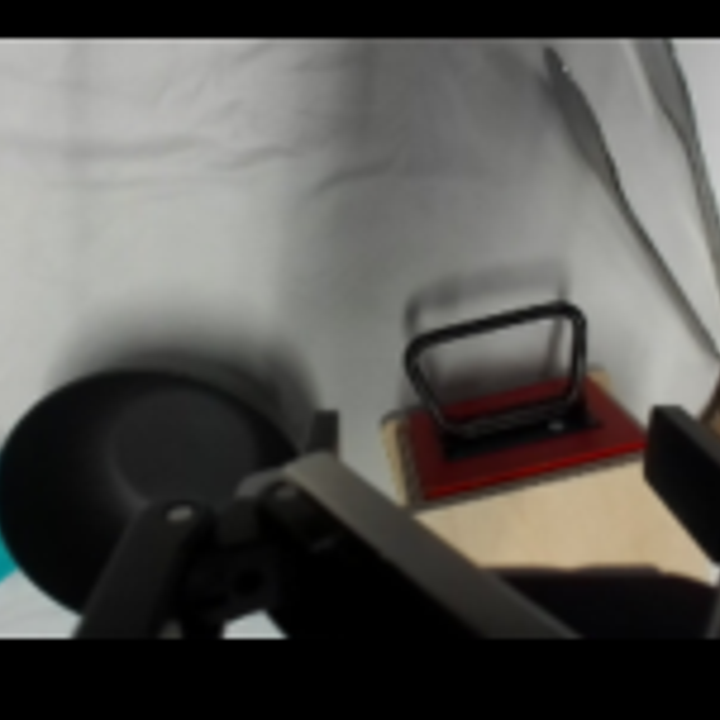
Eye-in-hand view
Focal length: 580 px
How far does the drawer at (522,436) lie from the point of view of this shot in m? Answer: 0.329 m
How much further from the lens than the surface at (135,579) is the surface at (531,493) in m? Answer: 0.204 m
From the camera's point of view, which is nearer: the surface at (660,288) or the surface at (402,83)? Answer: the surface at (402,83)
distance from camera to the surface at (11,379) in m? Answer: 0.365 m
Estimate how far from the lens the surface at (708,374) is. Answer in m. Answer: 0.395 m
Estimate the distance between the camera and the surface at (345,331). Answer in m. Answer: 0.368 m
